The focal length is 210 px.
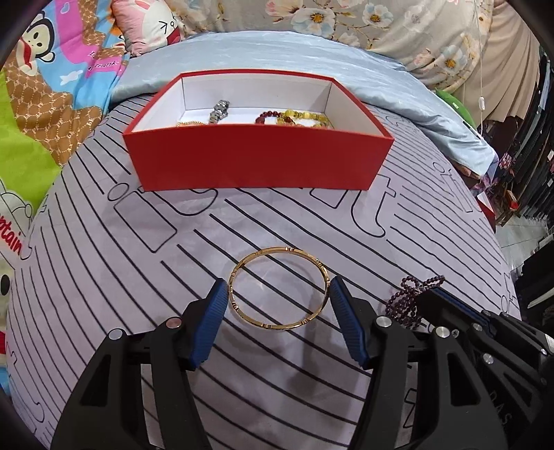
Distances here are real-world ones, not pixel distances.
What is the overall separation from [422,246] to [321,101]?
9.95 inches

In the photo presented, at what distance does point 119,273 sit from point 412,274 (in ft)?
0.789

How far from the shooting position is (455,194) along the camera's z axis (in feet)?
0.765

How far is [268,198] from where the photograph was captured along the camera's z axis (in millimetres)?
184

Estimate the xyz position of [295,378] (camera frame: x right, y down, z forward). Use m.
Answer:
(0.011, 0.095, 0.106)

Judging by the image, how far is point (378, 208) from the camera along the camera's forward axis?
194 mm

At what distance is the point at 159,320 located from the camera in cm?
11.6

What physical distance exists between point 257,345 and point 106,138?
0.331 meters

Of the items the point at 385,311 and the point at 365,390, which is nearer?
the point at 365,390

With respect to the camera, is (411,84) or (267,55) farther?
(411,84)

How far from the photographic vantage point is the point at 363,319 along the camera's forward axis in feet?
0.255

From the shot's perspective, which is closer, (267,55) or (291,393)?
(291,393)

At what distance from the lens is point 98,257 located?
0.425 ft

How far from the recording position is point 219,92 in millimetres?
258

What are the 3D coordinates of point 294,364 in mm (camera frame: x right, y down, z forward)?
(11, 87, 112)

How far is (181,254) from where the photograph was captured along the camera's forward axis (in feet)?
0.474

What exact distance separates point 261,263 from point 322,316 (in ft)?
0.187

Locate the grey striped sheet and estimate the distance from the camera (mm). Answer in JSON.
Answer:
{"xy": [346, 221], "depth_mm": 180}
